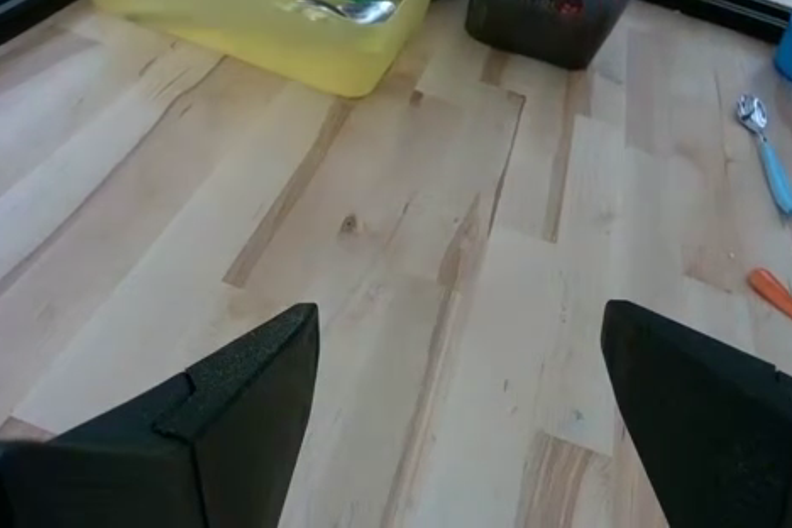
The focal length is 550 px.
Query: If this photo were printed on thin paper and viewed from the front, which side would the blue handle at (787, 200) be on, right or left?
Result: right
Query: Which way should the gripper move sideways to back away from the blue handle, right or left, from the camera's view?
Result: left
